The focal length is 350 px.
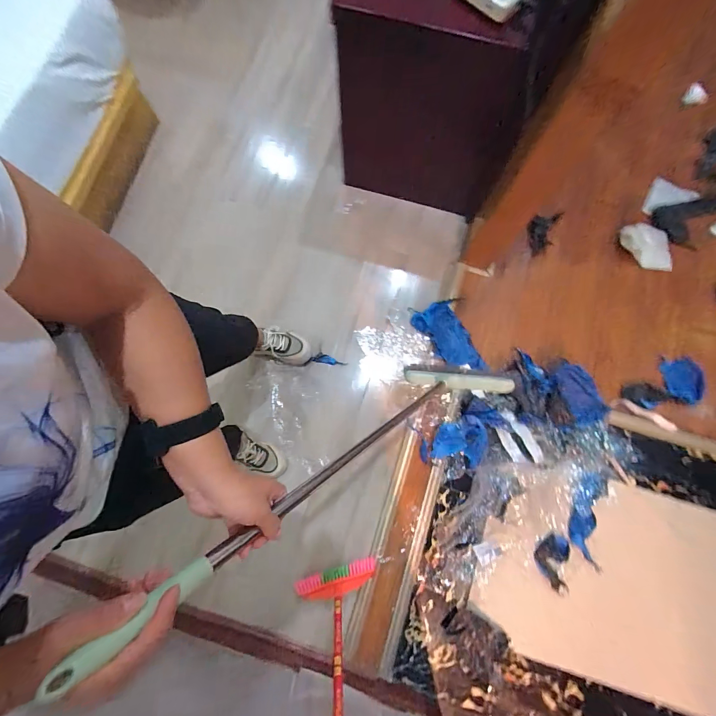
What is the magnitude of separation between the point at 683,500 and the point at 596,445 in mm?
335

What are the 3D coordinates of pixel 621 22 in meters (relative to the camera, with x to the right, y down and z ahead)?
(0.727, -0.927, 0.955)

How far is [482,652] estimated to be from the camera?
103.8cm

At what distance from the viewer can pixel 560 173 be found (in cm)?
119.7

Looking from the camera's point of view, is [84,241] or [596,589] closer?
[84,241]

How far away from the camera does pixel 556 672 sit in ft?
3.426

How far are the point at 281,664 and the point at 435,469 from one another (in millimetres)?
695

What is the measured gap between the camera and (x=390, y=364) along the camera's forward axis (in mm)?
1180

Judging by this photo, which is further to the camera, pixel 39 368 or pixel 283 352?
pixel 283 352

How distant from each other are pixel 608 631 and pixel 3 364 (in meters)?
1.536

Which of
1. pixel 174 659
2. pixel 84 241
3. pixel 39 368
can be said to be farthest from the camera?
pixel 174 659

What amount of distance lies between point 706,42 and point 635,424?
1.269 m

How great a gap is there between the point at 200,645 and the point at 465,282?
137.4 centimetres

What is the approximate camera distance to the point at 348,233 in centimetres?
127.1

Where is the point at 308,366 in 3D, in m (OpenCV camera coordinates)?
(-0.170, 0.028, 1.185)

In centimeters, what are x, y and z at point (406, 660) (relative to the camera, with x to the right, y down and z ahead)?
(14.5, 90.8, 103.5)

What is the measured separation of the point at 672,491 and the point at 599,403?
0.380 m

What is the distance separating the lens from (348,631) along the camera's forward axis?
1036 millimetres

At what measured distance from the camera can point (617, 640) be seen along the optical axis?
3.426ft

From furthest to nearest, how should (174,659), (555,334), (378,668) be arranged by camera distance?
(555,334), (378,668), (174,659)

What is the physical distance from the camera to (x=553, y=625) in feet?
3.532

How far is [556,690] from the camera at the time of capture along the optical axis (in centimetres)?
103.1

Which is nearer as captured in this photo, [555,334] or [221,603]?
[221,603]
